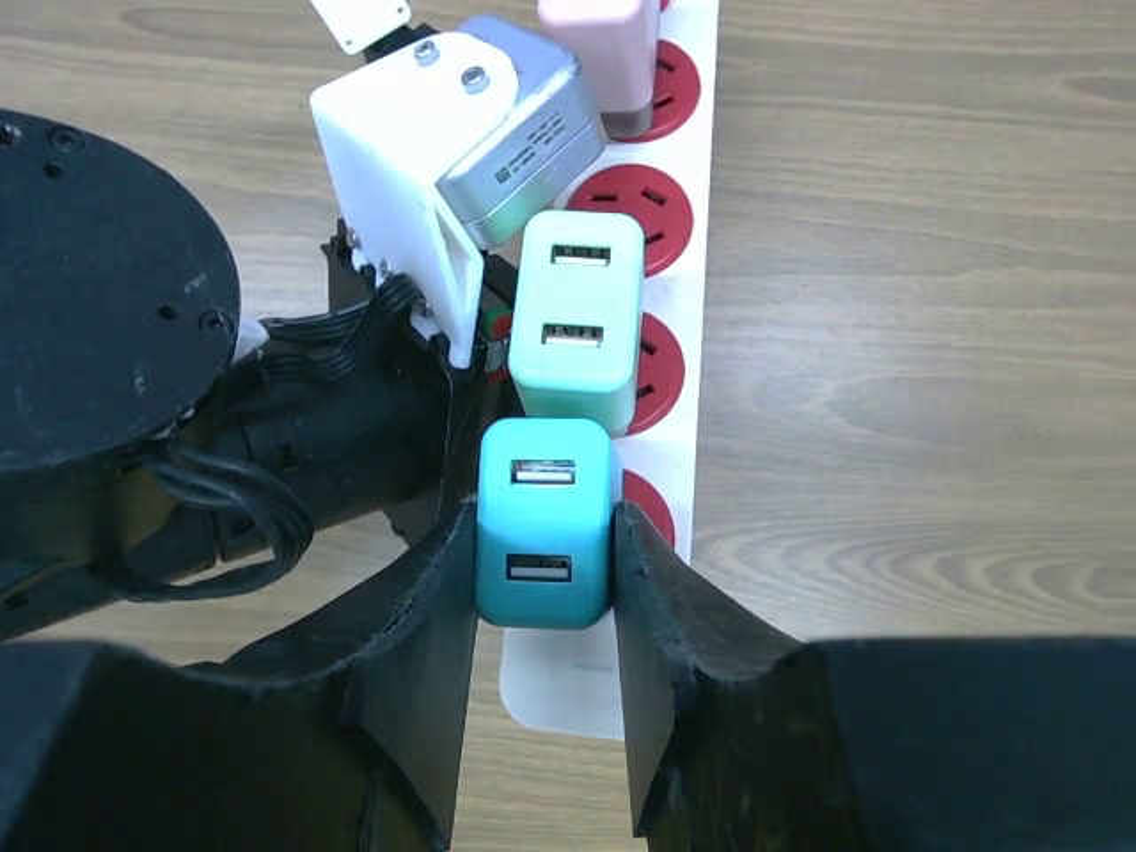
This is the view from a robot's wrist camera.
Determine the length of the teal two-port plug at x=551, y=478. (in mm)
36 mm
Is the teal two-port plug at x=551, y=478's width bigger than 54 mm?
no
Farther one, the pink plug at x=613, y=34 or the teal two-port plug at x=551, y=478?
the pink plug
For this image, determine the depth of the socket at x=636, y=190. (in mm)
157 mm
